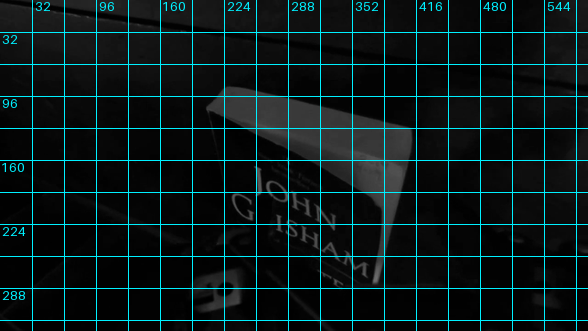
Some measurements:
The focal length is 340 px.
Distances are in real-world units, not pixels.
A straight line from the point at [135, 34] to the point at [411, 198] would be nineteen centimetres long.
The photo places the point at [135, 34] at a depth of twenty-one centimetres.
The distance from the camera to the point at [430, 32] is thirteen centimetres.
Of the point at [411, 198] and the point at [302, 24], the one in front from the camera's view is the point at [302, 24].
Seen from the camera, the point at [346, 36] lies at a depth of fifteen centimetres.
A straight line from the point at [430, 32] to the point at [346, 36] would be four centimetres long.
